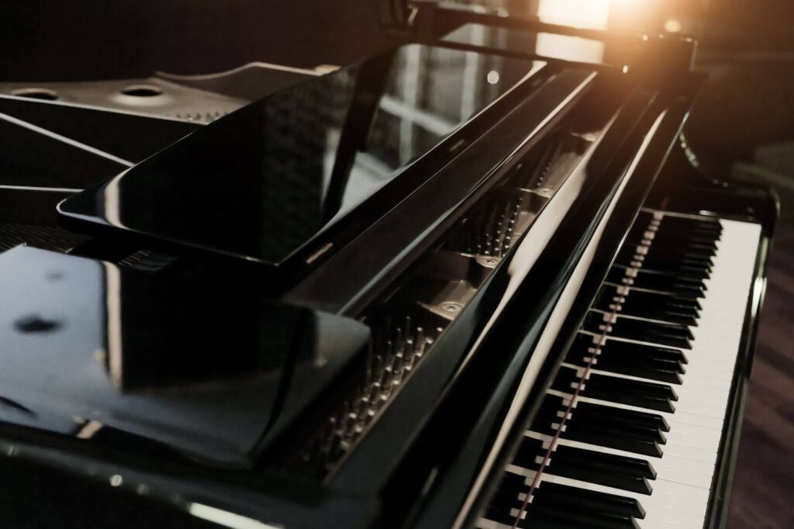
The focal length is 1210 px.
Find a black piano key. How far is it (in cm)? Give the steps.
Location: (627, 363)
Edge pixels: (568, 354), (683, 372)
Size in pixels = √((683 - 568)² + (372 - 354)²) = 116 px
Actual size ≈ 9.7 cm
Distance = focal length · actual size / size in pixels = 1210 · 9.7 / 116 = 101.2 cm
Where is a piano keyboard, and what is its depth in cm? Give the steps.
Location: (638, 386)
Edge pixels: (569, 527), (724, 222)
Size in pixels = √((724 - 569)² + (527 - 222)²) = 342 px
Actual size ≈ 27.8 cm
Distance = focal length · actual size / size in pixels = 1210 · 27.8 / 342 = 98.4 cm
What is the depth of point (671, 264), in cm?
120.3
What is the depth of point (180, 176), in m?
0.887
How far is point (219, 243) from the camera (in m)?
0.805
